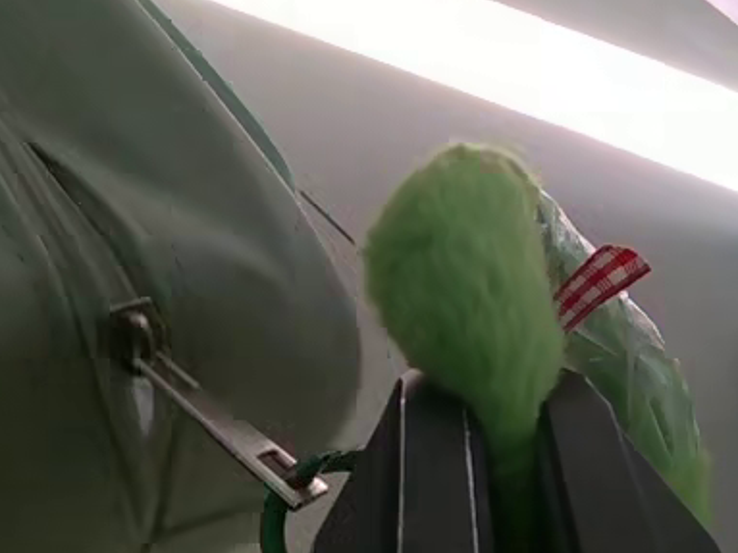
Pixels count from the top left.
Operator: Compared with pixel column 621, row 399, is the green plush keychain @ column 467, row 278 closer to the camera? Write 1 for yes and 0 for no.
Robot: 1
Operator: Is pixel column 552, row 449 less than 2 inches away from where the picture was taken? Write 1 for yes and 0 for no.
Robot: 0
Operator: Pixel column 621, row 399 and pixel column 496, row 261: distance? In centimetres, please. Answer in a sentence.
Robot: Pixel column 621, row 399 and pixel column 496, row 261 sit about 3.9 centimetres from each other.
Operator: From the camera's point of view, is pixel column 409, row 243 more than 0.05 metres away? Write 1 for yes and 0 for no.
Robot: 1
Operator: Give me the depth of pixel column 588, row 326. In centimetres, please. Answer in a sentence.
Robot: From where the picture was taken, pixel column 588, row 326 is about 10.5 centimetres away.
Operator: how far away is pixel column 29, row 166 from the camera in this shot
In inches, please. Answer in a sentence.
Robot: From the lens, pixel column 29, row 166 is about 4.8 inches away.
